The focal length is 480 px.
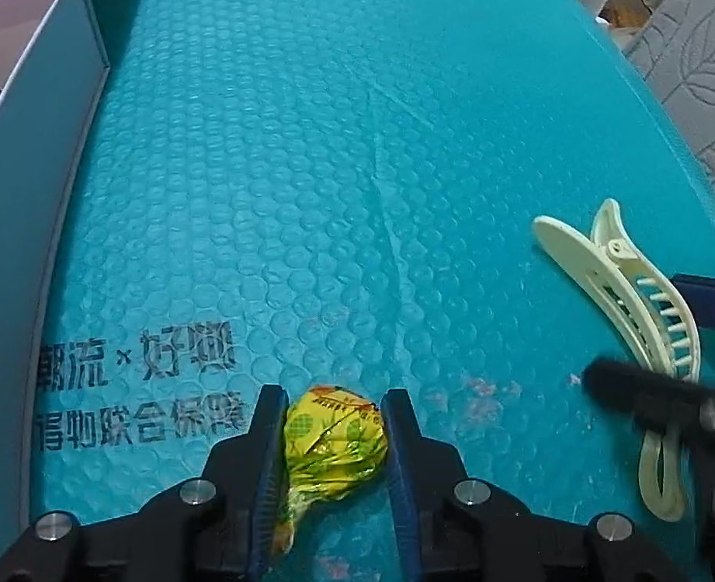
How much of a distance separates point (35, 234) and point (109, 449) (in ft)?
0.236

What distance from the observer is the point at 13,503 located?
0.096m

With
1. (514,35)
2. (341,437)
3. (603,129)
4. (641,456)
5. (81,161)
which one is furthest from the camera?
(514,35)

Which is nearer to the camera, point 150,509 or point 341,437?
point 150,509

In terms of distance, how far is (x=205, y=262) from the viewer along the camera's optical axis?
0.146 metres

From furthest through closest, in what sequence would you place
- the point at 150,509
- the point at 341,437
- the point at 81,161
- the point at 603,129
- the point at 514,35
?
the point at 514,35 → the point at 603,129 → the point at 81,161 → the point at 341,437 → the point at 150,509

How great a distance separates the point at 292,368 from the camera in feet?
0.437

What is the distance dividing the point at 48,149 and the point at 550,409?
186mm

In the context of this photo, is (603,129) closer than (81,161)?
No

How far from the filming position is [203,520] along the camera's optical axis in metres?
0.072

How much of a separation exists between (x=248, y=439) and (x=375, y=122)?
0.430ft

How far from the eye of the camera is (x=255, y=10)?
0.205 m

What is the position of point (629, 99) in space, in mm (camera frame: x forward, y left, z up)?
(198, -139, 94)

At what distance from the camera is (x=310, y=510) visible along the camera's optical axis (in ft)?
0.377

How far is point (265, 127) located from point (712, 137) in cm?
30.0

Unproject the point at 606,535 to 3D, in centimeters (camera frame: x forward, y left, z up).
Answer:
(6.6, -4.3, -4.2)

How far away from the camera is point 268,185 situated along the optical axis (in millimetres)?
161

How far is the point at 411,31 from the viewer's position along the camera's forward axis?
0.205 meters

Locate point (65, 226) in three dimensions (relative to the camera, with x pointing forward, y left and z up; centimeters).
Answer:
(14.8, 10.5, 2.3)

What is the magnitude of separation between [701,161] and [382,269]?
0.275m

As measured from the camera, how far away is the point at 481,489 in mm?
80

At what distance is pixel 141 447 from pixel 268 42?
178mm

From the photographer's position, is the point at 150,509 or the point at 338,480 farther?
the point at 338,480
